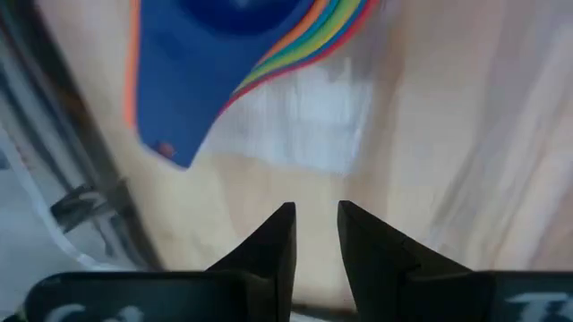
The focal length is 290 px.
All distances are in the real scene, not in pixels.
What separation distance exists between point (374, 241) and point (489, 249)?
0.648 feet

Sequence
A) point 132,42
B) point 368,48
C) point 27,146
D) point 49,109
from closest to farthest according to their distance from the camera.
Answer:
point 368,48, point 132,42, point 49,109, point 27,146

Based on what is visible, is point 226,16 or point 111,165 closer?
point 226,16

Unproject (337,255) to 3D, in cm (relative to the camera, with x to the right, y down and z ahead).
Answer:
(4.1, 7.9, 25.0)

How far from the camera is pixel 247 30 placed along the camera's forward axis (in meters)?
0.162

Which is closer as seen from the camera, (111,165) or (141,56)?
(141,56)

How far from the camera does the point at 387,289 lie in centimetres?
6.4

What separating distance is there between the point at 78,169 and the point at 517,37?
309 mm

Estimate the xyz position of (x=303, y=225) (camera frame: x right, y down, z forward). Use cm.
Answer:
(1.1, 5.1, 23.9)

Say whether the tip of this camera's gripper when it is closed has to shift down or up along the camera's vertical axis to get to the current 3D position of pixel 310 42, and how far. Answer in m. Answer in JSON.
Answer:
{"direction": "up", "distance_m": 0.086}

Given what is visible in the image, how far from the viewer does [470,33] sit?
0.144 metres

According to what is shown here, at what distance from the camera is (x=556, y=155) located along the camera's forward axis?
16.8 cm

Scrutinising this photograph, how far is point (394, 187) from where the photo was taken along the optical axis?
0.202 meters

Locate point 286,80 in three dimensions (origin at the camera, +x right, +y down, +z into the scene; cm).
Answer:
(-0.2, -5.1, 17.6)

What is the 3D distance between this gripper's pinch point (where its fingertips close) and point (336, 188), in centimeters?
10.5

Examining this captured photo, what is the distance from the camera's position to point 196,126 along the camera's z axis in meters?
0.205

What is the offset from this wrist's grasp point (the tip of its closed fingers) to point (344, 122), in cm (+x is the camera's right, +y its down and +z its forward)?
(2.5, -4.6, 7.3)

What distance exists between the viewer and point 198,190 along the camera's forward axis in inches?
9.51

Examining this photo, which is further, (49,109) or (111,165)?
(111,165)

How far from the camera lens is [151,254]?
11.85 inches

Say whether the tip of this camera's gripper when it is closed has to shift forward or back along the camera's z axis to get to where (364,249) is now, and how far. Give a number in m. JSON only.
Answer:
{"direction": "back", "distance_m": 0.033}

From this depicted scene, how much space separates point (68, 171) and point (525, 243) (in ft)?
1.176

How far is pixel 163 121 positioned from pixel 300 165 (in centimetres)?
10.3

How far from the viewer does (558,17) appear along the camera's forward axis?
5.28 inches

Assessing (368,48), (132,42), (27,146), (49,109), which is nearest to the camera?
(368,48)

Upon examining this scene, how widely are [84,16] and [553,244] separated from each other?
13.72 inches

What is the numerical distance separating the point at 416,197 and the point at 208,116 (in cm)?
15.5
